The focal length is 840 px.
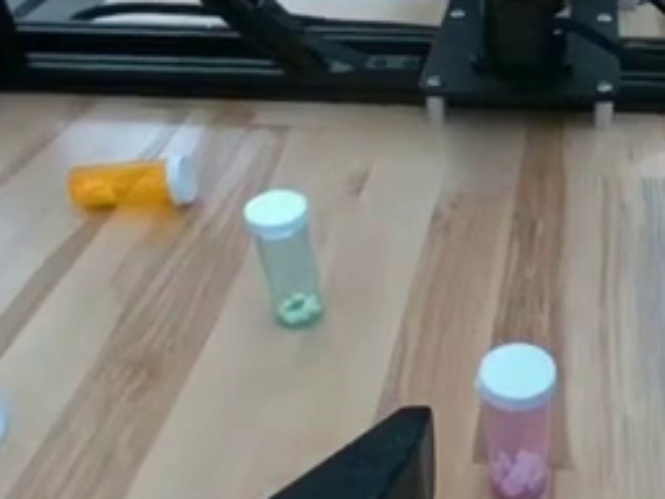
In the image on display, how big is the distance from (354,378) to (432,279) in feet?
0.241

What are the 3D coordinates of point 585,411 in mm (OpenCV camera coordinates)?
(106, 68, 337)

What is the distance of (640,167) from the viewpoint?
47.4 centimetres

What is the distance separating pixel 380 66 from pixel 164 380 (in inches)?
10.52

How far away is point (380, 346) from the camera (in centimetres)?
38.8

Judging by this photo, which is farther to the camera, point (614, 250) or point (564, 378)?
point (614, 250)

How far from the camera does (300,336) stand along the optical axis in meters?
0.401

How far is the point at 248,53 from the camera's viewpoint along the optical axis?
0.614 m

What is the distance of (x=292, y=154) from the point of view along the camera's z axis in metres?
0.533

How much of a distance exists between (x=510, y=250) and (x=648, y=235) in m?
0.074

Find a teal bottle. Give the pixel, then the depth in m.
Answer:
(284, 255), 0.383 m

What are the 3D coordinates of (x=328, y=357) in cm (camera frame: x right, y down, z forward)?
(0.0, 4.9, 38.7)

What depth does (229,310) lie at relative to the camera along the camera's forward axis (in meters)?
0.424

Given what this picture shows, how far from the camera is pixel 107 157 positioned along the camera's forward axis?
1.825ft

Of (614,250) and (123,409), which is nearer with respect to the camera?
(123,409)

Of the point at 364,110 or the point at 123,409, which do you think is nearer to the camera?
the point at 123,409

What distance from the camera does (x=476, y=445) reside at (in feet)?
1.092

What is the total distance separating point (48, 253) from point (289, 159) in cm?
14.1

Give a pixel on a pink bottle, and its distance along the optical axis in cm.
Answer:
(513, 422), 27.9 cm
